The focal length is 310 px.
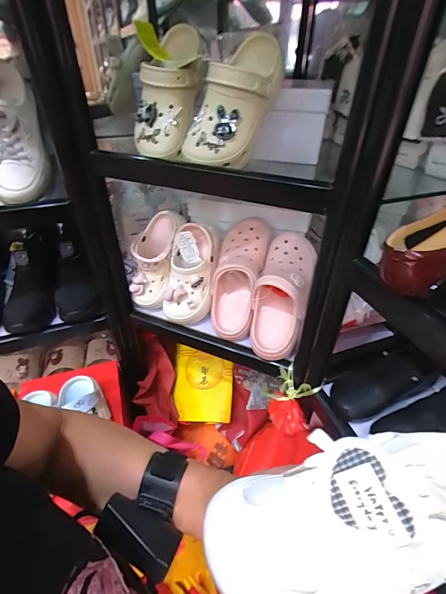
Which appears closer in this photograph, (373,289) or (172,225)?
(373,289)

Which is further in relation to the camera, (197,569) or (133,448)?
(197,569)

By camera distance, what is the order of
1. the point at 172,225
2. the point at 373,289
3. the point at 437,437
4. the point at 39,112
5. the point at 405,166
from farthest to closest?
1. the point at 172,225
2. the point at 405,166
3. the point at 39,112
4. the point at 373,289
5. the point at 437,437

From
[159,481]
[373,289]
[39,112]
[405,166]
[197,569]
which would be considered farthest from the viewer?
[197,569]

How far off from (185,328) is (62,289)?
0.288 m

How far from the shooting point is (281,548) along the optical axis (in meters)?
0.212

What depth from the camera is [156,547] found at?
24.6 centimetres

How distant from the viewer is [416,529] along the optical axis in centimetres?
18.2

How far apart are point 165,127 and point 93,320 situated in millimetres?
449

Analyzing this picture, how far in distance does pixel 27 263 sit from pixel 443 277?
2.561 feet

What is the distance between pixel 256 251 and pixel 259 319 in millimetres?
143

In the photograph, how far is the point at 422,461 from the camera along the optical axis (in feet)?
0.678

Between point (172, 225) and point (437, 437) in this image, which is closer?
point (437, 437)

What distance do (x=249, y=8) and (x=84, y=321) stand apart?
1098mm

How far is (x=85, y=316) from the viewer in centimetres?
71.6

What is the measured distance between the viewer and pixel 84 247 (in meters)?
0.722

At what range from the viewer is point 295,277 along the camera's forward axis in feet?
2.009

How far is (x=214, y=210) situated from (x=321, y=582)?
2.234 feet

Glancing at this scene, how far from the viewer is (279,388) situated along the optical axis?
0.635m

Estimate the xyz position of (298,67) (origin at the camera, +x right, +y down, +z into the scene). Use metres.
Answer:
(0.185, -0.564, 0.768)

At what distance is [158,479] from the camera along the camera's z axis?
0.291 m

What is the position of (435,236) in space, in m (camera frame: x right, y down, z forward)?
(0.246, -0.070, 0.362)

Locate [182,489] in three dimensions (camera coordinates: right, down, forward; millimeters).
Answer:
(-38, 179, 290)
